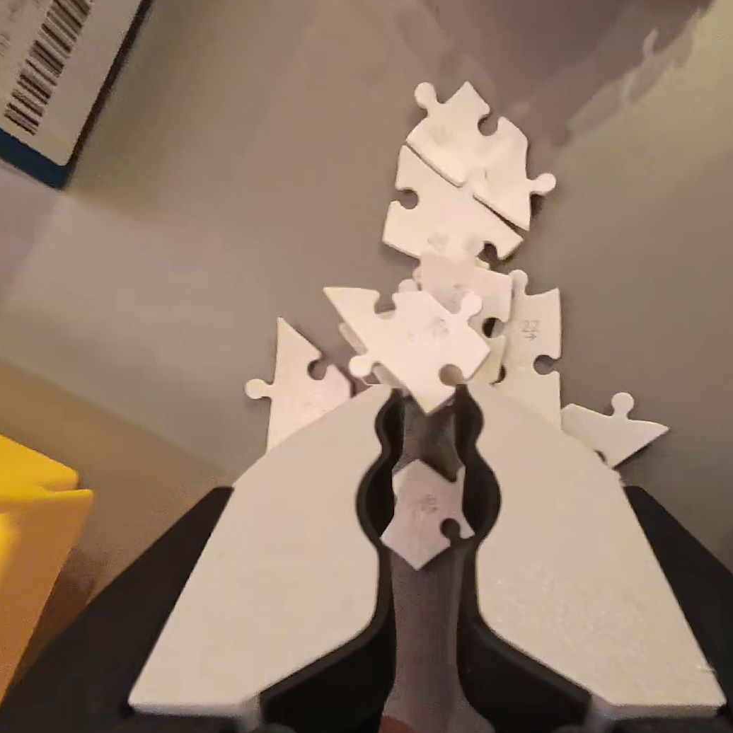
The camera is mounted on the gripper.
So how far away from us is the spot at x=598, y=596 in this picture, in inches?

2.7 in

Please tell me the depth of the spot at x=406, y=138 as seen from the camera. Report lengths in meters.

0.166 m

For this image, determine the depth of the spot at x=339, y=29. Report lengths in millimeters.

171 mm

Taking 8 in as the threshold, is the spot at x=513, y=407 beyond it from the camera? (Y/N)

N

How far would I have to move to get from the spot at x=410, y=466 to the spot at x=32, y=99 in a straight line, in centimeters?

12.9 cm

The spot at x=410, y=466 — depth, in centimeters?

15.5 cm

